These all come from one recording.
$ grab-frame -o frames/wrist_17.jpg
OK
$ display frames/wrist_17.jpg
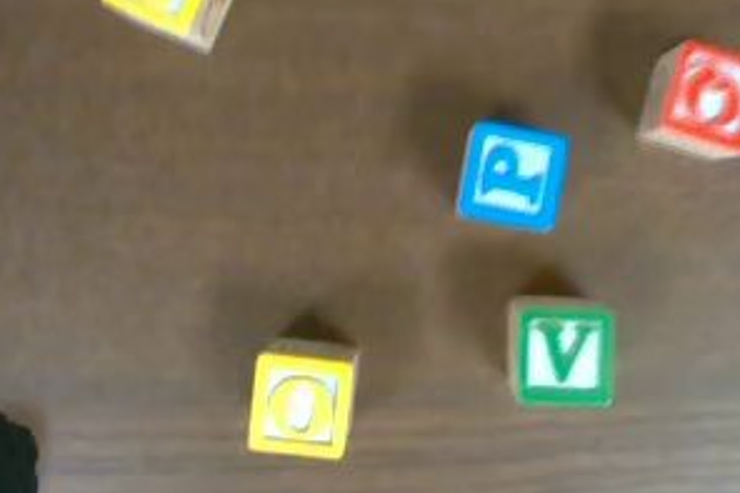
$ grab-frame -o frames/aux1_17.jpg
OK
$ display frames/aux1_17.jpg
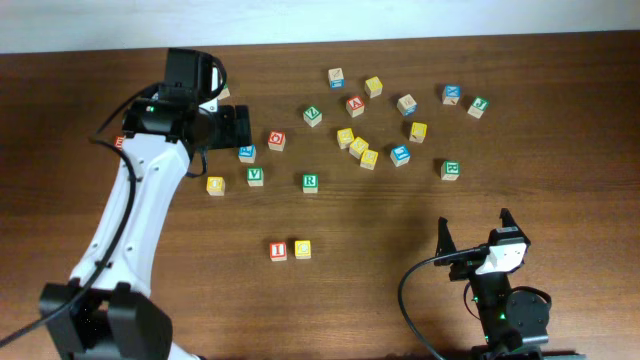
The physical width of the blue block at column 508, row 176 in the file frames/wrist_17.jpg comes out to 33 mm.
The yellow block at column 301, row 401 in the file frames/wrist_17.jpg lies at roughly 257 mm from the camera.
